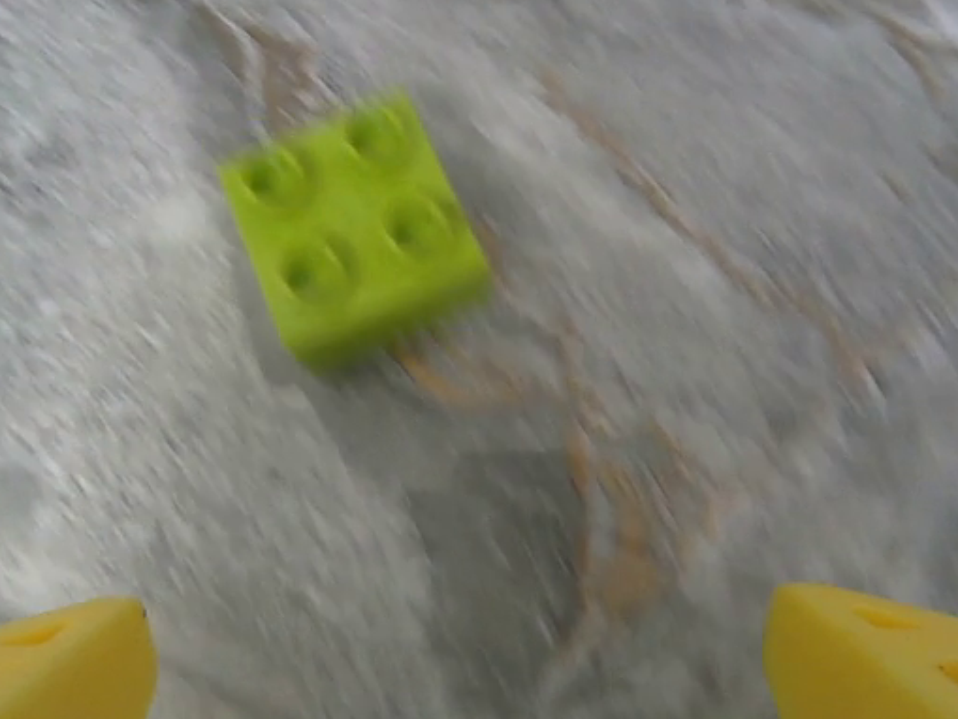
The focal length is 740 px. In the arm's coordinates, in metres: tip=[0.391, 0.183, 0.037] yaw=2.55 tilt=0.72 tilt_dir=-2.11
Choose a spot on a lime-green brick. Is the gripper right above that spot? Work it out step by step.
Lime-green brick: at (364, 251)
Spot straight below the gripper: (462, 613)
Gap right in the picture ≈ -0.012 m
Gap up in the picture ≈ 0.051 m
Picture right, in the arm's axes = (cos(yaw), sin(yaw)) = (cos(2.55), sin(2.55)) = (-0.830, 0.558)
Picture up, in the arm's axes = (-sin(yaw), cos(yaw)) = (-0.558, -0.830)
Move = gap right * picture right + gap up * picture up = -0.012 * (-0.830, 0.558) + 0.051 * (-0.558, -0.830) = (-0.018, -0.049) m
Target = tip + move = (0.391, 0.183) + (-0.018, -0.049) = (0.373, 0.134) m
Length of the move = sqrt((-0.018)^2 + (-0.049)^2) = 0.052 m
Lined up (within 0.02 m)? 0.052 >= 0.02, so no
